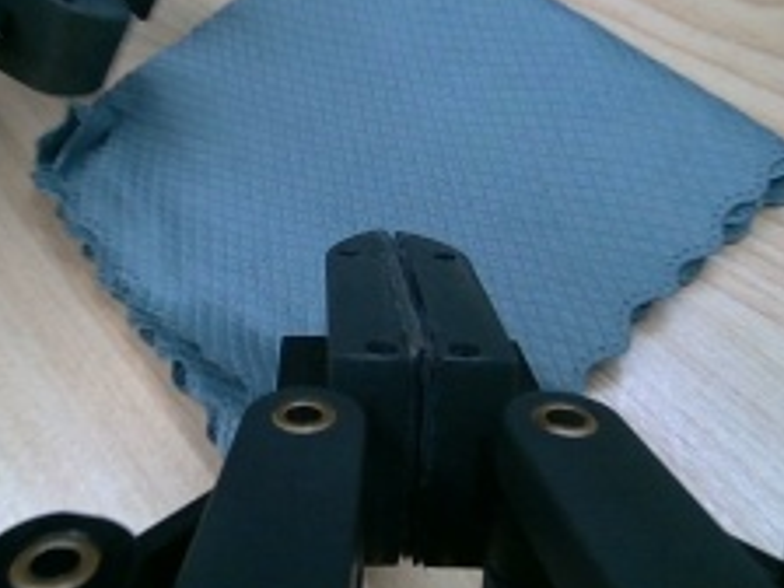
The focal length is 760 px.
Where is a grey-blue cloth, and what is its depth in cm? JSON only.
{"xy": [393, 96], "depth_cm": 17.7}
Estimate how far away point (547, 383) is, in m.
0.13
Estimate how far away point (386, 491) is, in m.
0.08
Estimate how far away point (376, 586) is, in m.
0.12
